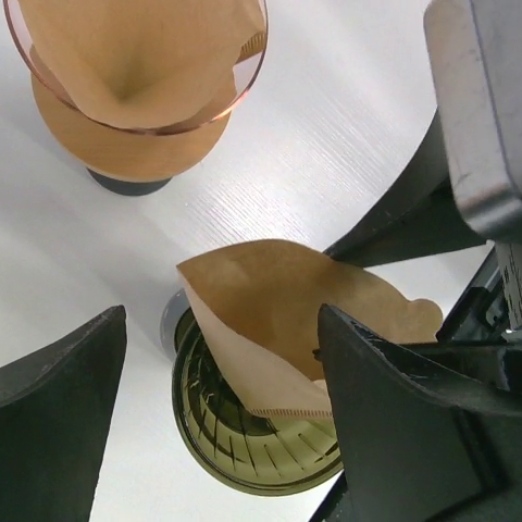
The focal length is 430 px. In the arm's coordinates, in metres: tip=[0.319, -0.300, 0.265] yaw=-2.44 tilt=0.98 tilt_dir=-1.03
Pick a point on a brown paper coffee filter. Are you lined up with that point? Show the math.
Brown paper coffee filter: pixel (258, 293)
Where the gripper would land if lowered straight down: (206, 312)
Error right in the picture ~ 0.024 m
Error up in the picture ~ 0.008 m
Picture right, in the arm's axes = (cos(yaw), sin(yaw)) = (cos(-2.44), sin(-2.44)) = (-0.764, -0.645)
Picture up, in the arm's axes = (-sin(yaw), cos(yaw)) = (0.645, -0.764)
Move = error right * picture right + error up * picture up = 0.024 * (-0.764, -0.645) + 0.008 * (0.645, -0.764) = (-0.013, -0.022) m
Target = tip + move = (0.319, -0.300) + (-0.013, -0.022) = (0.306, -0.322) m
Length of the move = sqrt((-0.013)**2 + (-0.022)**2) = 0.026 m
Lined up (within 0.02 m)? 0.026 >= 0.02, so no
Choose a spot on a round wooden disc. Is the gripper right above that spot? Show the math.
Round wooden disc: pixel (120, 154)
Where the gripper would land if lowered straight down: (206, 312)
Error right in the picture ~ -0.037 m
Error up in the picture ~ 0.093 m
Picture right, in the arm's axes = (cos(yaw), sin(yaw)) = (cos(-2.44), sin(-2.44)) = (-0.764, -0.645)
Picture up, in the arm's axes = (-sin(yaw), cos(yaw)) = (0.645, -0.764)
Move = error right * picture right + error up * picture up = -0.037 * (-0.764, -0.645) + 0.093 * (0.645, -0.764) = (0.088, -0.047) m
Target = tip + move = (0.319, -0.300) + (0.088, -0.047) = (0.407, -0.347) m
Length of the move = sqrt(0.088**2 + (-0.047)**2) = 0.100 m
Lined up (within 0.02 m)? 0.100 >= 0.02, so no
